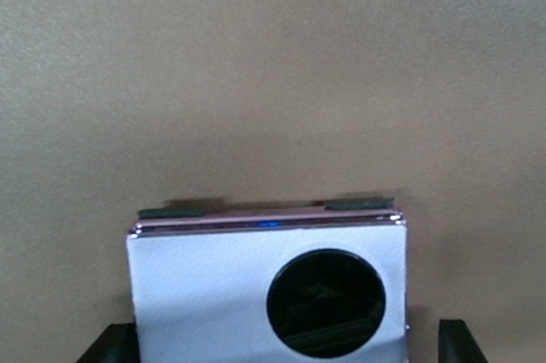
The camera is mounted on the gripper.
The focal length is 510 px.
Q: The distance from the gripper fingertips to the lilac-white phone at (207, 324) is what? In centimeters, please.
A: 3.6 cm
